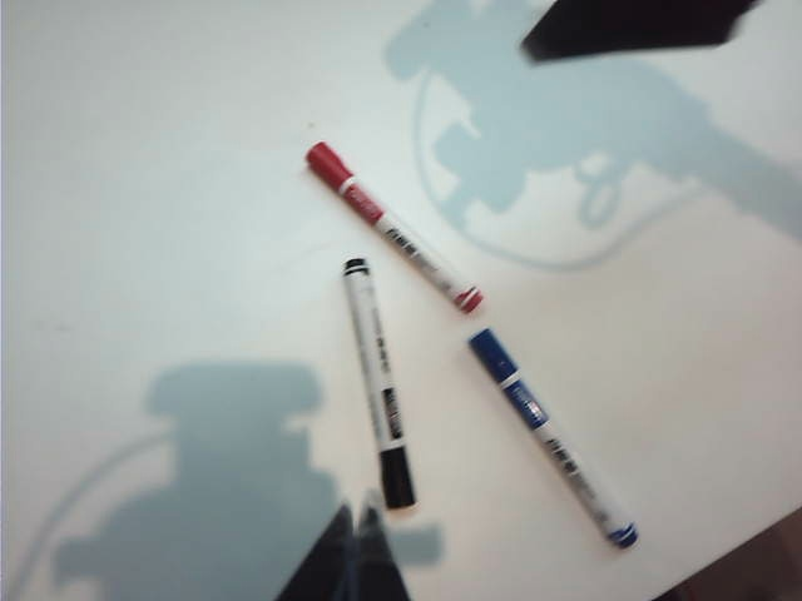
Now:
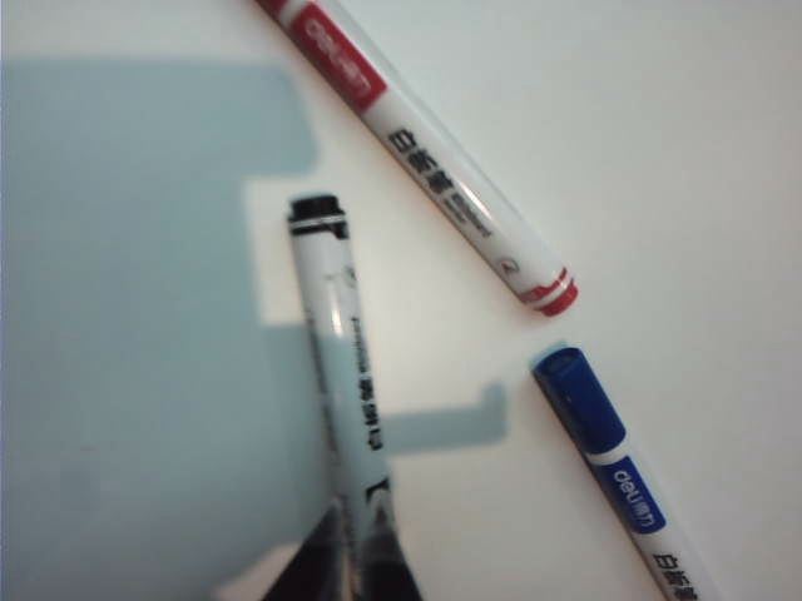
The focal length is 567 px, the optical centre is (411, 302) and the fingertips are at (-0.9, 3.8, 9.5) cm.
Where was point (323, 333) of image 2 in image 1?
[360, 317]
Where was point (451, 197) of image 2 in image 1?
[416, 255]
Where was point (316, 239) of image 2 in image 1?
[355, 275]
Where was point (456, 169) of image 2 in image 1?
[417, 243]
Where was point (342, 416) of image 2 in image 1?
[370, 355]
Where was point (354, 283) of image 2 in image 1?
[372, 294]
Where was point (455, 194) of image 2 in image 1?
[418, 254]
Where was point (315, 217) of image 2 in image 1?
[355, 266]
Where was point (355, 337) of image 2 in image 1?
[374, 318]
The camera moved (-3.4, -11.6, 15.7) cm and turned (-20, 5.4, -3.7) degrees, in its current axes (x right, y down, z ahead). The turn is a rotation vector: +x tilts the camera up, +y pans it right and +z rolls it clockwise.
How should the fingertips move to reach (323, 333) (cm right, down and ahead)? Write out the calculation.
Same point in image 1: (360, 317)
Lens distortion: small
Corrected for the turn = (360, 317) rotated by (20, -5.4, 3.7) degrees = (306, 106)
Disparity in y = 106 - 333 = -227 px
Pixels from centre = 106 - 302 = -196 px
Depth = (focal length · move down - pixels from centre · move ahead) / disparity = (567 · (-11.6) - (-196) · 15.7) / (-227) = (-6577.2 - (-3077.2)) / (-227) = -3500 / (-227) = 15.4 cm
Right of the camera = (x - centre x) · depth / focal length = (323 - 411) · 15.4 / 567 = -2.4 cm
Down from the camera = (y - centre y) · depth / focal length = (333 - 302) · 15.4 / 567 = 0.8 cm
Offset = (right, down, depth) - fingertips = (-2.4, 0.8, 15.4) - (-0.9, 3.8, 9.5) = (-1.5, -3.0, 5.9) cm
Would the fingertips close on that exact spot? no
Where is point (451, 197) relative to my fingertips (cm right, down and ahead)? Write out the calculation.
Same point in image 1: (416, 255)
Lens distortion: small
Corrected for the turn = (416, 255) rotated by (20, -5.4, 3.7) degrees = (370, 39)
Disparity in y = 39 - 197 = -158 px
Pixels from centre = 39 - 302 = -263 px
Depth = (focal length · move down - pixels from centre · move ahead) / disparity = (567 · (-11.6) - (-263) · 15.7) / (-158) = (-6577.2 - (-4129.1)) / (-158) = -2448.1 / (-158) = 15.5 cm
Right of the camera = (x - centre x) · depth / focal length = (451 - 411) · 15.5 / 567 = 1.1 cm
Down from the camera = (y - centre y) · depth / focal length = (197 - 302) · 15.5 / 567 = -2.9 cm
Offset = (right, down, depth) - fingertips = (1.1, -2.9, 15.5) - (-0.9, 3.8, 9.5) = (2.0, -6.7, 6.0) cm
Would the fingertips close on that exact spot? no
